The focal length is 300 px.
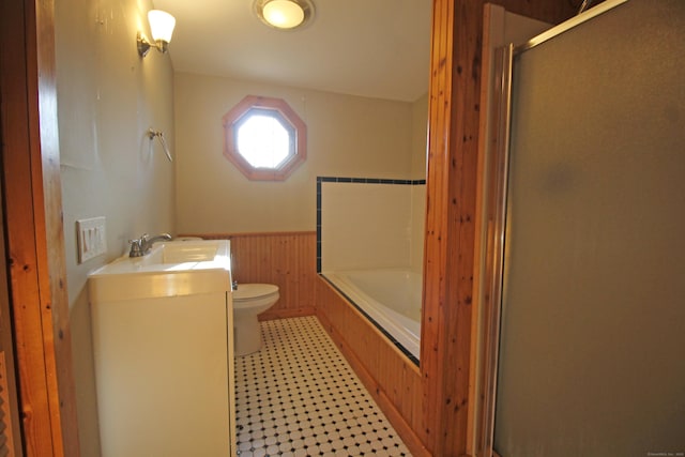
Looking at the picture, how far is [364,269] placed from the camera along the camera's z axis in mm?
3096

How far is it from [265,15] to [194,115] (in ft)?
3.99

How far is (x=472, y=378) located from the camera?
1.21 meters

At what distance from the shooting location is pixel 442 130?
1.14 m

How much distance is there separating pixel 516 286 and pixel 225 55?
2.51m

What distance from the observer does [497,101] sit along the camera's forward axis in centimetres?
113

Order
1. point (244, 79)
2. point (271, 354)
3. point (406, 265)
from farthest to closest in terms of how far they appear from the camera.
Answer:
point (406, 265) → point (244, 79) → point (271, 354)

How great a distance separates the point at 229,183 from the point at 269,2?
4.94ft

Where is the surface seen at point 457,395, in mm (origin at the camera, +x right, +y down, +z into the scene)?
(461, 669, 1203)

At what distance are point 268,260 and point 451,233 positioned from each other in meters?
2.10

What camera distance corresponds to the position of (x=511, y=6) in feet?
3.73

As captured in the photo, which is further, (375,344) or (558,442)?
(375,344)

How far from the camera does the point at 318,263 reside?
9.87 feet

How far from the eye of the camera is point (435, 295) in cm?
119

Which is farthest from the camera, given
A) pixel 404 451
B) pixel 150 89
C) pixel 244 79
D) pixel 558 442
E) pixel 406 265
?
pixel 406 265

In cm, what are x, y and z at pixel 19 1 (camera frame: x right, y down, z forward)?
(-64, -45, 60)

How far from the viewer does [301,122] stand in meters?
2.91

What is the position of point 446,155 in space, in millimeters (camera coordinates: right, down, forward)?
(388, -271, 1117)

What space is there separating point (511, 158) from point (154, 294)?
4.39ft

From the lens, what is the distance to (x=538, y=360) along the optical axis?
1028mm

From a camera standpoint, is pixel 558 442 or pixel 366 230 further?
pixel 366 230

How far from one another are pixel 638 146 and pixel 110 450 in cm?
182

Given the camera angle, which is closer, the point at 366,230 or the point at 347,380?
the point at 347,380
